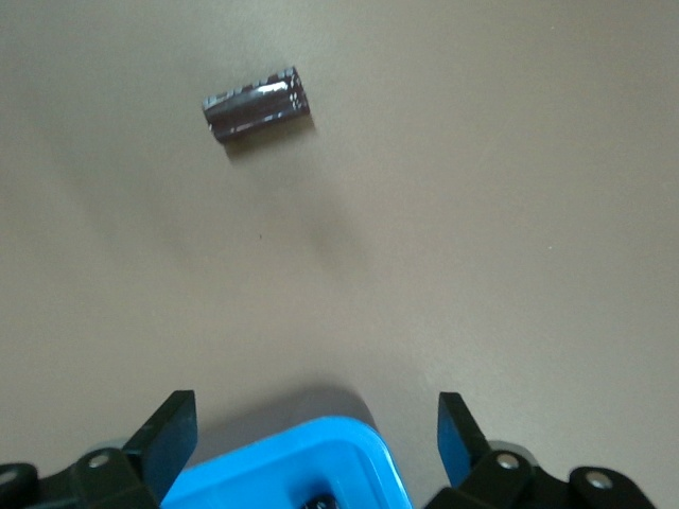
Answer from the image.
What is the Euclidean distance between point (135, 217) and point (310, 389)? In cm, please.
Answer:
16.6 centimetres
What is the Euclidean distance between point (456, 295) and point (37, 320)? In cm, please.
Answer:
28.6 centimetres
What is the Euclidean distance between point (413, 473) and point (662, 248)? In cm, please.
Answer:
23.1 centimetres
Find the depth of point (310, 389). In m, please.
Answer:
The camera is 0.282 metres from point (310, 389).
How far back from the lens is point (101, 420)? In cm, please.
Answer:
Estimated at 28.1 centimetres.
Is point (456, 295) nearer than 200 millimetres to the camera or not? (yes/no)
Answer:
no
